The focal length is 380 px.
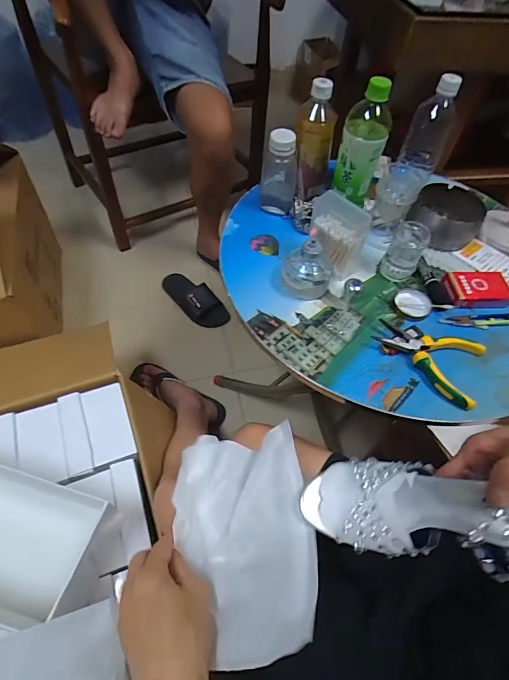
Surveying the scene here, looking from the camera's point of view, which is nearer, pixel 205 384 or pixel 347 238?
pixel 347 238

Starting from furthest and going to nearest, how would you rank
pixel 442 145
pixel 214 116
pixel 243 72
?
pixel 243 72 > pixel 214 116 > pixel 442 145

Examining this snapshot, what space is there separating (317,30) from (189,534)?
7.483 ft

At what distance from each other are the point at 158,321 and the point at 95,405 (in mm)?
535

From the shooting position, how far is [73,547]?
49.2cm

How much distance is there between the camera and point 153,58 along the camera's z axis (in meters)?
0.88

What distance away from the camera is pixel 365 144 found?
557 millimetres

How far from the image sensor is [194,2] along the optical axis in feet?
3.50

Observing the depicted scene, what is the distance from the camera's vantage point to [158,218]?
1274 millimetres

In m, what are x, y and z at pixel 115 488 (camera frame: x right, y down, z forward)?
(-0.205, 0.219, 0.559)

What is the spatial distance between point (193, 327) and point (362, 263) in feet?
2.06

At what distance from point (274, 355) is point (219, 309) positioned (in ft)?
2.05

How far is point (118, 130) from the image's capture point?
935 mm

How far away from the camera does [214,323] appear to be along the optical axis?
1.12m

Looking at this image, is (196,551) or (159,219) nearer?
(196,551)

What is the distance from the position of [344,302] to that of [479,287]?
208mm

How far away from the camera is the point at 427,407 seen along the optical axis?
46.3 centimetres

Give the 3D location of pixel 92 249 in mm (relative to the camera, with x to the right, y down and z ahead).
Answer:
(-521, -290, 1238)

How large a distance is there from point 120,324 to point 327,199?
787mm

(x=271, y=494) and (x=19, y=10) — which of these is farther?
(x=19, y=10)

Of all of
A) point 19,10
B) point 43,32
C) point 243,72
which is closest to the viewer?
point 19,10

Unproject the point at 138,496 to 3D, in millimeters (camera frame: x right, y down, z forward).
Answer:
(-170, 231, 557)

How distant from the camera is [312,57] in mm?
2059
